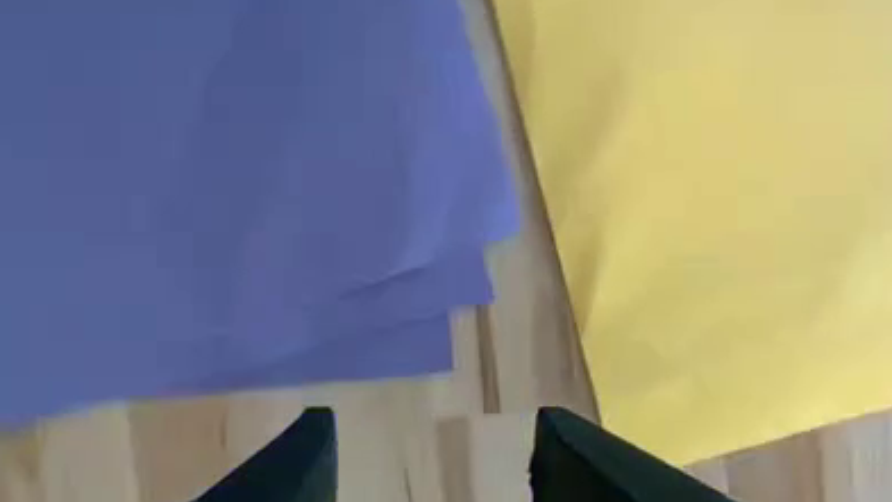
If you want to line up with the purple sheet at (x=53, y=135), is it a left or a right move? -> Relative to the gripper, the purple sheet at (x=53, y=135) is on the left.
depth from camera for the yellow sheet at (x=806, y=71) -> The distance from the camera to the yellow sheet at (x=806, y=71) comes out to 21.9 centimeters.
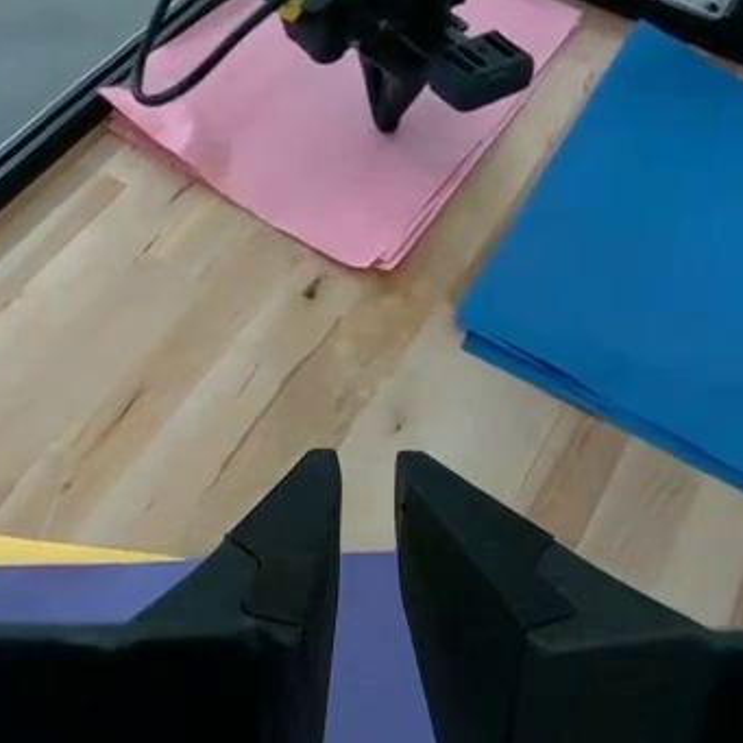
If you want to line up with the purple sheet at (x=35, y=593), is it a left or a right move? -> Relative to the gripper, the purple sheet at (x=35, y=593) is on the left.
depth from camera for the blue sheet at (x=689, y=297) -> The distance from the camera to the blue sheet at (x=689, y=297) comes out to 43.8 centimeters.
